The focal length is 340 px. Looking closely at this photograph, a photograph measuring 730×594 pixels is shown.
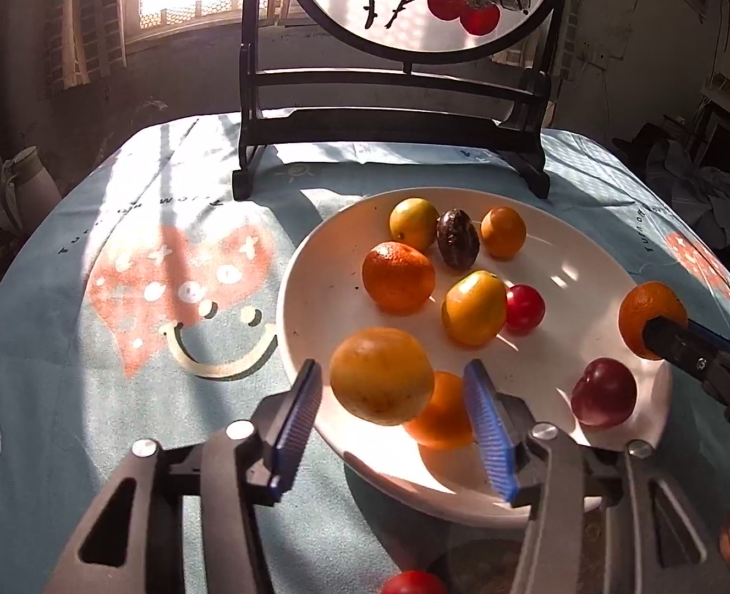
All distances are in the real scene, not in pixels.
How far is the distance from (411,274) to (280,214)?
0.136m

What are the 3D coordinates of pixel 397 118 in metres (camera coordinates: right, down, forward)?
(0.034, -0.201, 0.343)

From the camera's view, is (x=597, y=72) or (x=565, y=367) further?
(x=597, y=72)

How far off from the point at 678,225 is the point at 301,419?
54.0cm

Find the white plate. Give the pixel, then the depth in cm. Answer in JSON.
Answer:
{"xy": [313, 282], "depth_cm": 20.3}

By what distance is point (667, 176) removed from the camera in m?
0.700

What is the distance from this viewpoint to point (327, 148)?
0.387 metres

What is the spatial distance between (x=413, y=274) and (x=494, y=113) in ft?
3.221

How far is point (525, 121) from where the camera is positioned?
1.165ft

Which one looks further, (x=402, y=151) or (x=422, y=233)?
(x=402, y=151)

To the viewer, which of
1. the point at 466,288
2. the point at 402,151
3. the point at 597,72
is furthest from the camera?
the point at 597,72

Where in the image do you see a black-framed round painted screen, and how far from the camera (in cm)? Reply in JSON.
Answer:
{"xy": [391, 112], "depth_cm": 33.8}

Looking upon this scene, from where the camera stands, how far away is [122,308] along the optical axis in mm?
189

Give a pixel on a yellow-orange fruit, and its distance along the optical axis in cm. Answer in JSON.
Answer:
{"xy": [382, 376], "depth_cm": 9.8}

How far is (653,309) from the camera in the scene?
0.413 ft

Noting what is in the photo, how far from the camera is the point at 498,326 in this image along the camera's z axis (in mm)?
180

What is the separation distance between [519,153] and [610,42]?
1002mm

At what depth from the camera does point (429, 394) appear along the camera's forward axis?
0.105m

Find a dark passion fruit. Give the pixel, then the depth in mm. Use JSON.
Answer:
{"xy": [457, 245], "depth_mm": 219}

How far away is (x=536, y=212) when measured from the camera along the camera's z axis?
0.259 metres

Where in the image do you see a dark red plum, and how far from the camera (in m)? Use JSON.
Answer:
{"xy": [604, 391], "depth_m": 0.135}

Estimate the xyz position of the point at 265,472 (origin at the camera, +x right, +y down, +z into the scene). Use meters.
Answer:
(-0.023, 0.040, 0.068)
